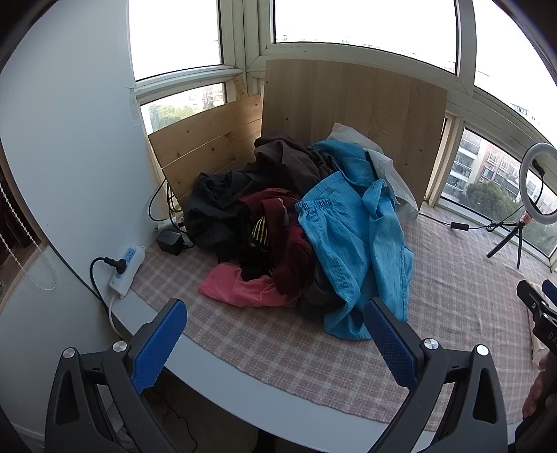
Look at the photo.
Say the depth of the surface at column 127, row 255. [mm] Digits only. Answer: 429
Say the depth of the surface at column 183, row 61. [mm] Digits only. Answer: 433
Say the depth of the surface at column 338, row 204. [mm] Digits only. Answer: 379
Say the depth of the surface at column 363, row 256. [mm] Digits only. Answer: 341
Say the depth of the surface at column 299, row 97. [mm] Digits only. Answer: 555
